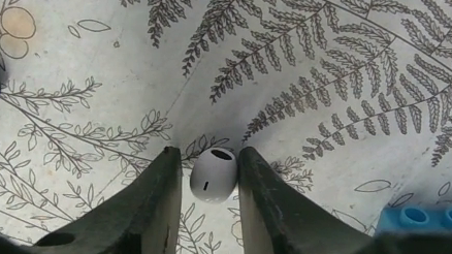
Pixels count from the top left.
Of the blue block at pixel (409, 219) and the white earbud at pixel (212, 178), the manipulator's fingertips sit nearer to the white earbud.
